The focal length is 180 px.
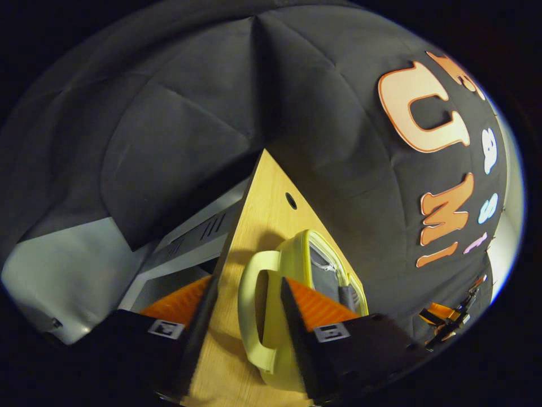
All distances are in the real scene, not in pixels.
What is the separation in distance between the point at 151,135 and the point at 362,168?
2.128 ft

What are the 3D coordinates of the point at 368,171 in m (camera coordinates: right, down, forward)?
(0.325, -0.120, 0.530)

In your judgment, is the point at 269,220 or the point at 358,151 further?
the point at 358,151

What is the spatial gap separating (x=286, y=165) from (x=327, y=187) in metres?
0.170

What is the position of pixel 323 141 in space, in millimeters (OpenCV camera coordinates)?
(160, -212, 499)

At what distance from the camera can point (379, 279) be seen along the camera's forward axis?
0.729m

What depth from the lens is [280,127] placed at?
49.7 centimetres

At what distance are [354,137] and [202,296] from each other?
0.552m

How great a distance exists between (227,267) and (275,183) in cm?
33.8

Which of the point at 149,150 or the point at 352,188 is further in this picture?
the point at 352,188

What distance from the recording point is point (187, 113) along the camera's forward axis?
39.6cm

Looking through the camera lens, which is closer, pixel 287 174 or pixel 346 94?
pixel 346 94

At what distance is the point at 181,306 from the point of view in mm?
81

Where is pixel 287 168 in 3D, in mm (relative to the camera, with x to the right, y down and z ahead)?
(57, -139, 616)

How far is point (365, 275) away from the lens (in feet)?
2.443

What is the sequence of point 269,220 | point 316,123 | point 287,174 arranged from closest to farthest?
point 269,220
point 316,123
point 287,174

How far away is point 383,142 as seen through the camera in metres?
0.443

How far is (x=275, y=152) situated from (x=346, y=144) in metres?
0.234

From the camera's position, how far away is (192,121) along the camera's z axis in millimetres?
418

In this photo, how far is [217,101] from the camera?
40.5cm

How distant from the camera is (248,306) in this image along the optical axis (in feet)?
0.380

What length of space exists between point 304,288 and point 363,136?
1.672 feet

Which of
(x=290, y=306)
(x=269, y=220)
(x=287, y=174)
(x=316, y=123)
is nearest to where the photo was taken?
(x=290, y=306)
